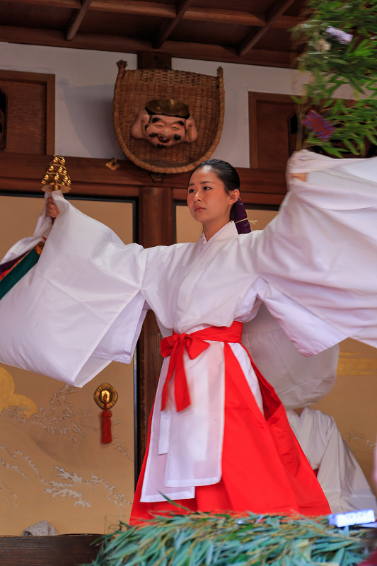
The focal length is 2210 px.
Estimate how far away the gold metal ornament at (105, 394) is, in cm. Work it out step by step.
Edge pixels: (96, 387), (113, 405)
Actual size ≈ 12.0 cm
Size in pixels = √((113 - 96)² + (405 - 387)²) = 25 px
Distance = focal length × actual size / size in pixels = 2210 × 12.0 / 25 = 1060.8 cm
